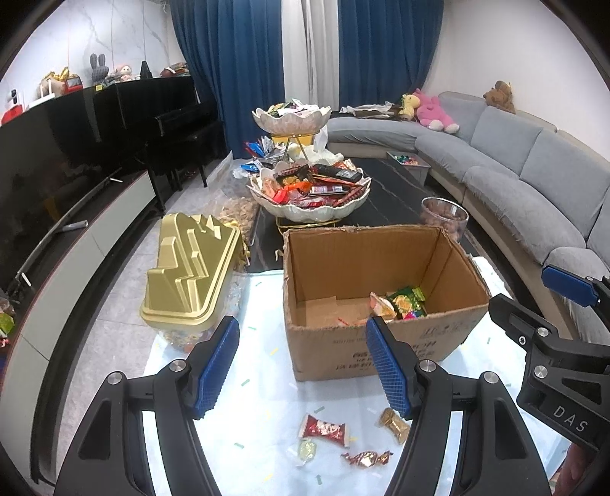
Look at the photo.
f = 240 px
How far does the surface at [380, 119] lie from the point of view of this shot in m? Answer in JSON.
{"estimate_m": 1.75}
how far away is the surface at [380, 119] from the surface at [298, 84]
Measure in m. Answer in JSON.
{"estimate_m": 0.93}
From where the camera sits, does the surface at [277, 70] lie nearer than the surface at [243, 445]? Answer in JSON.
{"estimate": false}
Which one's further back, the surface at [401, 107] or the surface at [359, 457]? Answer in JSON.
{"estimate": "surface at [401, 107]"}
